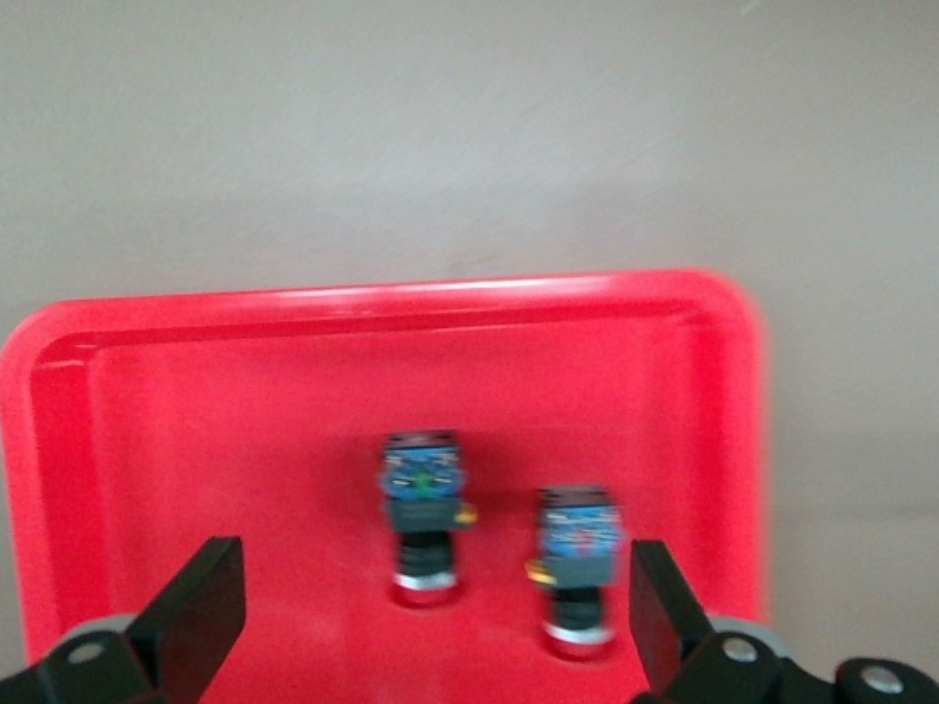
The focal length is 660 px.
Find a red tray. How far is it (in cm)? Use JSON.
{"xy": [168, 423], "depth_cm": 30.6}
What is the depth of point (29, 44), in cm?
28.6
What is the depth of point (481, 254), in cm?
31.2
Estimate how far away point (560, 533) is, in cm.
30.0
